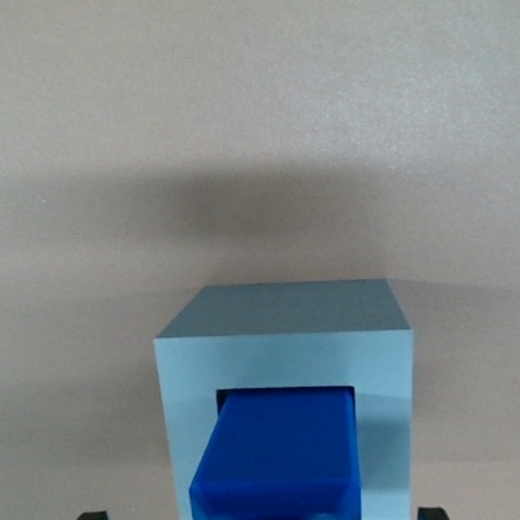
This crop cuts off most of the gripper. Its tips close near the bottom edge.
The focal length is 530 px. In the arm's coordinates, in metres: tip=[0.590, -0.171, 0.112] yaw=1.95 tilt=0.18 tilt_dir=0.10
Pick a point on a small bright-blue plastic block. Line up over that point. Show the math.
Small bright-blue plastic block: at (275, 496)
Where the gripper would land: (268, 506)
Error right in the picture ≈ 0.005 m
Error up in the picture ≈ 0.014 m
Picture right, in the arm's axes = (cos(yaw), sin(yaw)) = (cos(1.95), sin(1.95)) = (-0.370, 0.929)
Picture up, in the arm's axes = (-sin(yaw), cos(yaw)) = (-0.929, -0.370)
Move = error right * picture right + error up * picture up = 0.005 * (-0.370, 0.929) + 0.014 * (-0.929, -0.370) = (-0.015, -0.001) m
Goal = tip + move = (0.590, -0.171) + (-0.015, -0.001) = (0.575, -0.172) m
Distance to move = sqrt((-0.015)^2 + (-0.001)^2) = 0.015 m
Lined up before moving (within 0.02 m)? 0.015 < 0.02, so yes
